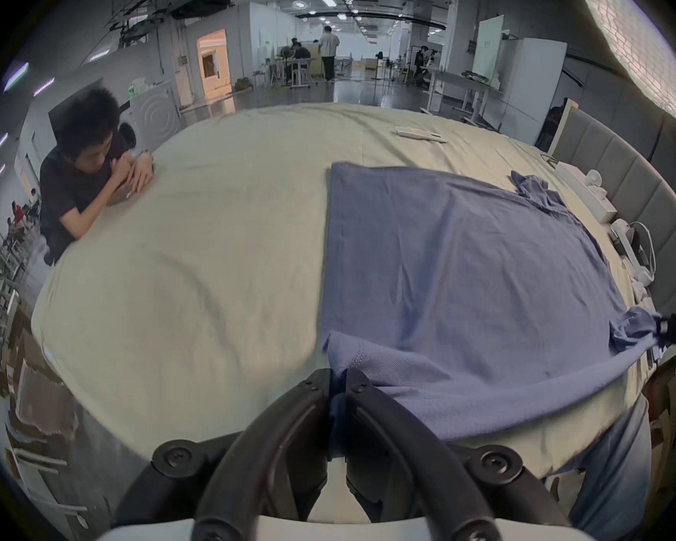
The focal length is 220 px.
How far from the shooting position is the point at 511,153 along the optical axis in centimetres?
57.8

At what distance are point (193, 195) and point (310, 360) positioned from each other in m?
0.387

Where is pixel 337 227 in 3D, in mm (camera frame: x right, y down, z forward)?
(-1, -58, 290)

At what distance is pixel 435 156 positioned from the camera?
1.488 ft

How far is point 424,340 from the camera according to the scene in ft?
0.646

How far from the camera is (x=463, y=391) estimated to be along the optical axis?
0.511 ft

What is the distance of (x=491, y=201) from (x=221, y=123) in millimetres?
988

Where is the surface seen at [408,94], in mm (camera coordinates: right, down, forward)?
(1439, -3712, 3513)

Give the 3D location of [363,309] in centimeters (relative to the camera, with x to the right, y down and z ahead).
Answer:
(2.6, 3.9, 21.8)

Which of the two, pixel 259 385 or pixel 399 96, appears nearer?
pixel 259 385

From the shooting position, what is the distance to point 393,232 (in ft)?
0.936

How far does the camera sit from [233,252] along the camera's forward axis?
0.869 ft

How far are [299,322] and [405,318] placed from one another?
10.6cm

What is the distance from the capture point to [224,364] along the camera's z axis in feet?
0.595

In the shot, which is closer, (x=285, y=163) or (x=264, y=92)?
(x=285, y=163)

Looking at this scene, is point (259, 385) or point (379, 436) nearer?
point (379, 436)

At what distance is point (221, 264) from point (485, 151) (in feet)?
2.549

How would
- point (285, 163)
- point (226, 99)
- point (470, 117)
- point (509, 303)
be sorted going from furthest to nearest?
1. point (226, 99)
2. point (470, 117)
3. point (285, 163)
4. point (509, 303)

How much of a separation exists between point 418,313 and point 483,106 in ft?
16.089

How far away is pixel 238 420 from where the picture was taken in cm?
15.1

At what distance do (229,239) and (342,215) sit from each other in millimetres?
161

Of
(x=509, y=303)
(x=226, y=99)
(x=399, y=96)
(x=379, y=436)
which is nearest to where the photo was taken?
(x=379, y=436)

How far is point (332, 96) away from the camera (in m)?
3.149
